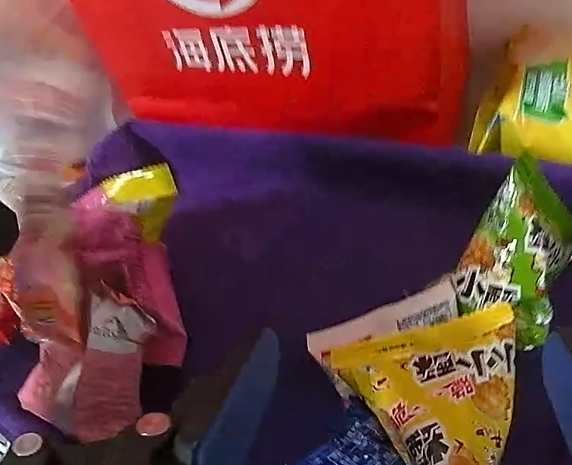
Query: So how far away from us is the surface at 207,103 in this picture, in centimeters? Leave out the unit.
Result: 28.0
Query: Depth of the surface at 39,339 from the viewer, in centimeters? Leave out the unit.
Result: 18.6
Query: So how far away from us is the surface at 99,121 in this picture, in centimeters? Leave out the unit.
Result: 34.1
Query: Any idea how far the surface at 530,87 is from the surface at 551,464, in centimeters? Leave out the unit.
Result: 19.1
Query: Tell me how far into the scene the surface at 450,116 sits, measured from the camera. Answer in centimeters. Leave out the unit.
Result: 22.9
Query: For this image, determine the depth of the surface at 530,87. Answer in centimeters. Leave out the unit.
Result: 21.8
